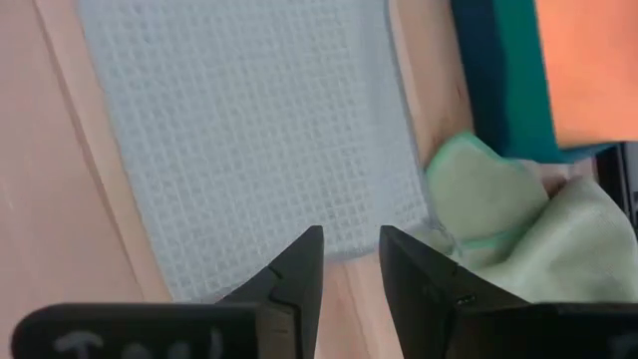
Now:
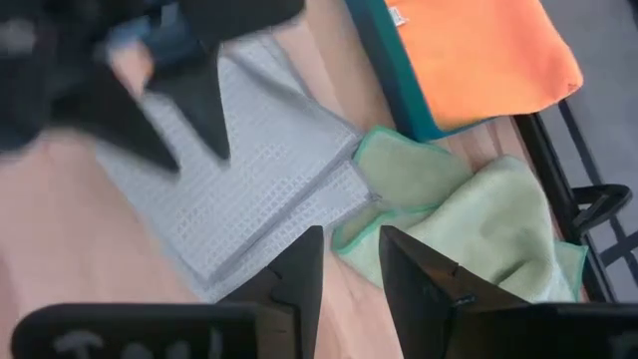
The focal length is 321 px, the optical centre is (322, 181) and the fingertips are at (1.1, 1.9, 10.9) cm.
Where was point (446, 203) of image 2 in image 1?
[525, 237]
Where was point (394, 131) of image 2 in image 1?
[479, 140]
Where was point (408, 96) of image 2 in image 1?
[518, 89]
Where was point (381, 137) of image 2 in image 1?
[464, 146]
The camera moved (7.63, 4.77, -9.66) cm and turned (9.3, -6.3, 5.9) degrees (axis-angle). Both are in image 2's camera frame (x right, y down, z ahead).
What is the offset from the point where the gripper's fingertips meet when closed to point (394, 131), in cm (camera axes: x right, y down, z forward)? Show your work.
Match in image 1: (479, 140)
Lens distortion: small
Without the rotation = (479, 140) rotated by (-9.3, 6.3, -5.9) degrees = (520, 173)
Disparity in x = 520 - 394 = 126 px
Pixels from centre = 520 - 322 = 198 px
Depth = (focal length * move right - pixels from centre * move ahead) / disparity = (321 * 7.63 - 198 * (-9.66)) / 126 = (2449.23 - (-1912.68)) / 126 = 4361.91 / 126 = 34.6 cm
Right of the camera = (x - centre x) * depth / focal length = (394 - 322) * 34.6 / 321 = 7.8 cm
Down from the camera = (y - centre y) * depth / focal length = (131 - 181) * 34.6 / 321 = -5.4 cm
From the fingertips = (right, down, depth) - fingertips = (7.8, -5.4, 34.6) - (1.1, 1.9, 10.9) = (6.7, -7.3, 23.7) cm
Between the fingers? no
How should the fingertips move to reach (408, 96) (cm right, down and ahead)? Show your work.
Match in image 1: (518, 89)
Lens distortion: small
Without the rotation = (518, 89) rotated by (-9.3, 6.3, -5.9) degrees = (552, 117)
Disparity in x = 552 - 408 = 144 px
Pixels from centre = 552 - 322 = 230 px
Depth = (focal length * move right - pixels from centre * move ahead) / disparity = (321 * 7.63 - 230 * (-9.66)) / 144 = (2449.23 - (-2221.8)) / 144 = 4671.03 / 144 = 32.4 cm
Right of the camera = (x - centre x) * depth / focal length = (408 - 322) * 32.4 / 321 = 8.7 cm
Down from the camera = (y - centre y) * depth / focal length = (96 - 181) * 32.4 / 321 = -8.6 cm
From the fingertips = (right, down, depth) - fingertips = (8.7, -8.6, 32.4) - (1.1, 1.9, 10.9) = (7.6, -10.5, 21.5) cm
Between the fingers? no
